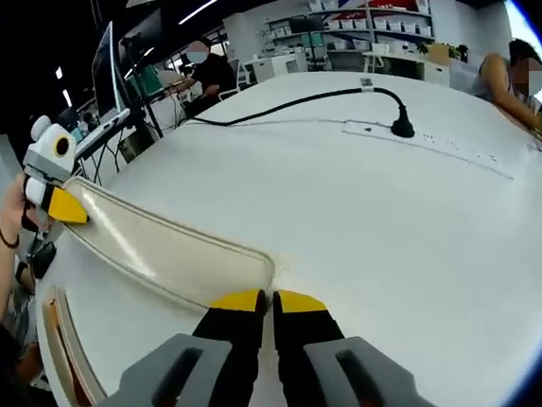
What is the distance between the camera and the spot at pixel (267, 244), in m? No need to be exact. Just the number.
0.15
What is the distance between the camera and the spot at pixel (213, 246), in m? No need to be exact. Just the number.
0.15
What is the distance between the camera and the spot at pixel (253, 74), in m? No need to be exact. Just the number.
2.86
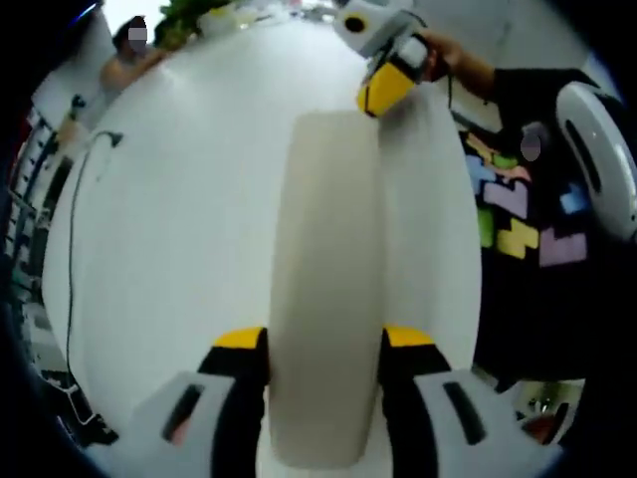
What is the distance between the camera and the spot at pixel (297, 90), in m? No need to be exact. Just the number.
0.21
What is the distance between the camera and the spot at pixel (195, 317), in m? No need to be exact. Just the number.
0.13
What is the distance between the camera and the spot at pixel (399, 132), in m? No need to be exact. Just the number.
0.18
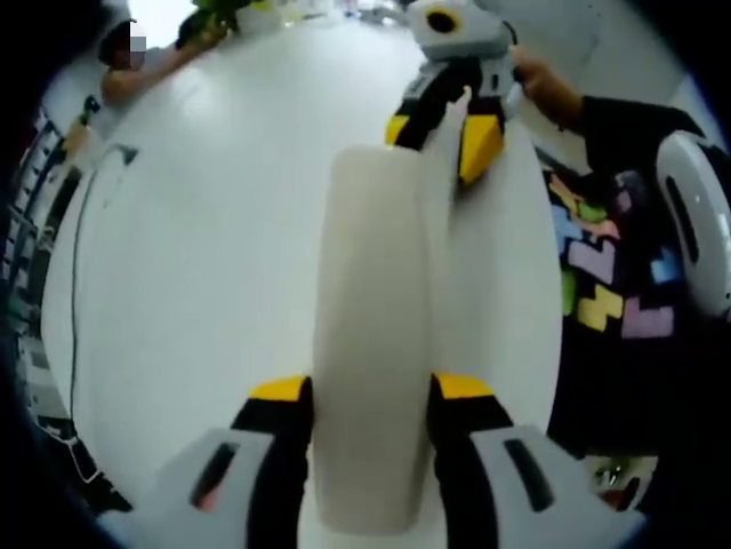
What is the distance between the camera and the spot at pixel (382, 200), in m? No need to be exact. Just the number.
0.13
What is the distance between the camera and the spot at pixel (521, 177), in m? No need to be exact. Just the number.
0.18
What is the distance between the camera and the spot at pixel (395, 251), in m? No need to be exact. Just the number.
0.12
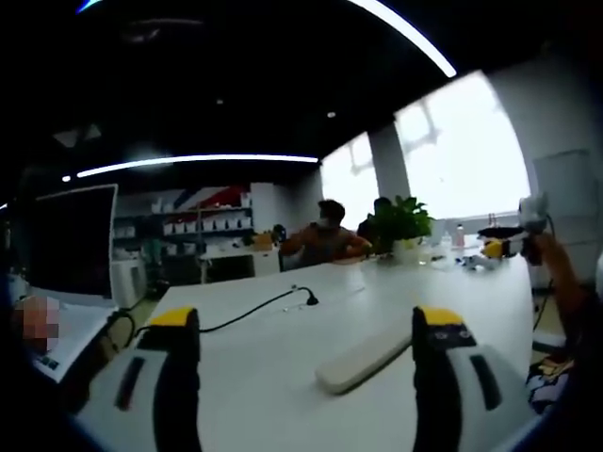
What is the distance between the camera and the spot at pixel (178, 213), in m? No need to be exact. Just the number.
4.19
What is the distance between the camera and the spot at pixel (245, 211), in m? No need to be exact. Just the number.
5.00
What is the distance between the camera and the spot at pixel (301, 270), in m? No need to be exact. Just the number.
1.15
